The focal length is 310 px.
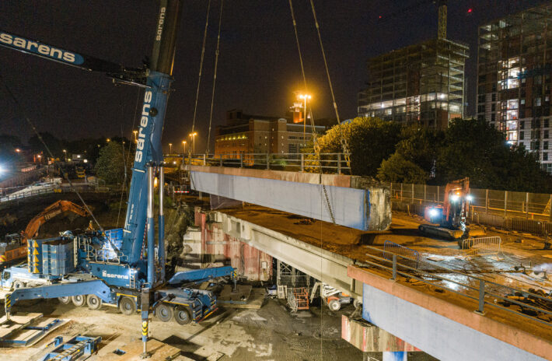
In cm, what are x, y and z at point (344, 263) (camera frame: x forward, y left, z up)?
(1120, -244, -297)

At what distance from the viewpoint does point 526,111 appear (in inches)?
2726

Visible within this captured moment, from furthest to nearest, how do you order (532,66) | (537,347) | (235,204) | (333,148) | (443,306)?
(532,66) > (333,148) > (235,204) > (443,306) > (537,347)

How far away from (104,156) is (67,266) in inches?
1688

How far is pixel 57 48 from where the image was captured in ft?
41.6

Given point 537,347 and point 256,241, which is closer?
point 537,347

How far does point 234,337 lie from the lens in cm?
1487

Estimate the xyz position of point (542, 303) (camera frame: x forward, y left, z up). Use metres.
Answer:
(7.87, -6.71, -3.09)

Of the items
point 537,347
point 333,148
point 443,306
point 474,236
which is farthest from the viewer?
point 333,148

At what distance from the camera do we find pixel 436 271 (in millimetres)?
10039

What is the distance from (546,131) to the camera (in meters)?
66.9

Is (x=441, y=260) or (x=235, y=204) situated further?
(x=235, y=204)

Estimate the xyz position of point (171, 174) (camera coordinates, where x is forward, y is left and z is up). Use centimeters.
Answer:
(6788, 2272, 127)

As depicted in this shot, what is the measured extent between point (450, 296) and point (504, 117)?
277 feet

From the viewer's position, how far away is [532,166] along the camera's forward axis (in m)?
29.2

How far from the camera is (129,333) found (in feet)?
48.3

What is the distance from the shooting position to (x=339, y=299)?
1817cm

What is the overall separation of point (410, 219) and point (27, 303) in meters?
23.2

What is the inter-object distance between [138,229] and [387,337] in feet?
38.9

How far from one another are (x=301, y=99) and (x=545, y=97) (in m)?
69.1

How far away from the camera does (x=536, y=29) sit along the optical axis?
67062mm

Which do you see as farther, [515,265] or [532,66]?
[532,66]

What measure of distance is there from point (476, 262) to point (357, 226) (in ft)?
14.6
